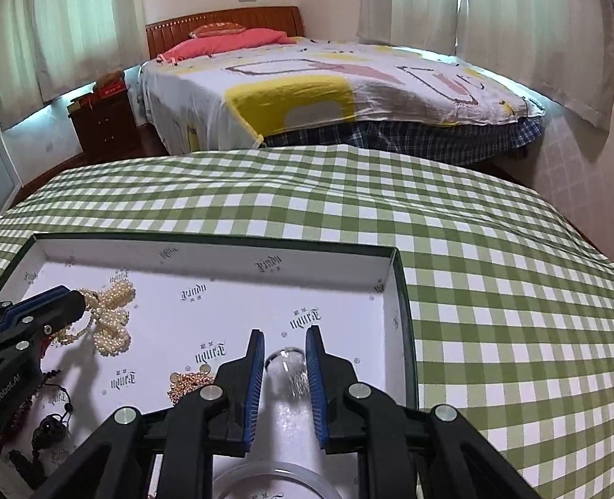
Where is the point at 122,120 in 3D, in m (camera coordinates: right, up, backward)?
(-1.278, 0.950, -1.547)

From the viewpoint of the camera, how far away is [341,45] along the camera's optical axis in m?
1.414

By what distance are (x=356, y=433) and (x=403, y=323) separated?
0.078 meters

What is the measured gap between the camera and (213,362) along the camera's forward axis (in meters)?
0.145

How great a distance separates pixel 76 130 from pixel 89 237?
2.018m

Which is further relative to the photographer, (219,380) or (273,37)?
(273,37)

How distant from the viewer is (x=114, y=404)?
0.118 meters

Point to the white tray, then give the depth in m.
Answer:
[399, 302], 0.143 m

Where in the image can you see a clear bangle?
[223,492]

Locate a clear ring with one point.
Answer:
(288,374)

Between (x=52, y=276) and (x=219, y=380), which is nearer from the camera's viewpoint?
(x=219, y=380)

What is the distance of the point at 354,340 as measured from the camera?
156 millimetres

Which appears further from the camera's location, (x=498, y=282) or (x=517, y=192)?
(x=517, y=192)

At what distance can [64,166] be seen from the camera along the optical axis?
1.657m

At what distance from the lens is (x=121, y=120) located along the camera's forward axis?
1.539m

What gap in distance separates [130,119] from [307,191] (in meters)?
2.024

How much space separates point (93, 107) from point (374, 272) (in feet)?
7.033

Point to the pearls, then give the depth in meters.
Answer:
(114, 316), 0.158 meters

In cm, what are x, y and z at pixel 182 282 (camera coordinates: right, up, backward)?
(-8.8, -2.2, -18.6)

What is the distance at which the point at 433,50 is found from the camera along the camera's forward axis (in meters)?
1.204

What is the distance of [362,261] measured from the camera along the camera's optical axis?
0.553 ft
